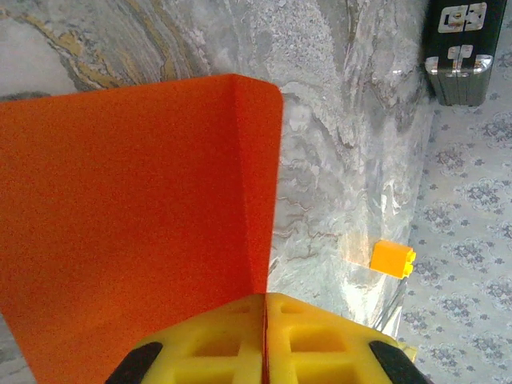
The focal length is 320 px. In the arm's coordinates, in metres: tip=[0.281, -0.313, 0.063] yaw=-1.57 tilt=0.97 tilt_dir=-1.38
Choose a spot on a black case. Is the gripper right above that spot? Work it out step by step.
Black case: pixel (462, 28)
Spot straight below the gripper: (165, 265)
Offset right in the image ≈ 0.361 m
Offset up in the image ≈ 0.131 m
Image right, in the arm's axes = (cos(yaw), sin(yaw)) = (cos(-1.57), sin(-1.57)) = (0.001, -1.000)
Image up, in the arm's axes = (-sin(yaw), cos(yaw)) = (1.000, 0.001)
Move = offset right · image right + offset up · image up = 0.361 · (0.001, -1.000) + 0.131 · (1.000, 0.001) = (0.131, -0.361) m
Goal = tip + move = (0.281, -0.313) + (0.131, -0.361) = (0.412, -0.674) m
Length of the move = √(0.131² + (-0.361)²) = 0.384 m
Lined up (within 0.02 m)? 0.384 ≥ 0.02, so no
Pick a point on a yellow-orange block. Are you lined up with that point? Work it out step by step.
Yellow-orange block: pixel (392, 258)
Spot straight below the gripper: (165, 265)
Offset right in the image ≈ 0.292 m
Offset up in the image ≈ -0.119 m, after correcting for the viewing angle (in raw pixels, the point is above the landing spot)
Image right, in the arm's axes = (cos(yaw), sin(yaw)) = (cos(-1.57), sin(-1.57)) = (0.001, -1.000)
Image up, in the arm's axes = (-sin(yaw), cos(yaw)) = (1.000, 0.001)
Move = offset right · image right + offset up · image up = 0.292 · (0.001, -1.000) + (-0.119) · (1.000, 0.001) = (-0.119, -0.292) m
Goal = tip + move = (0.281, -0.313) + (-0.119, -0.292) = (0.162, -0.605) m
Length of the move = √((-0.119)² + (-0.292)²) = 0.315 m
Lined up (within 0.02 m)? 0.315 ≥ 0.02, so no
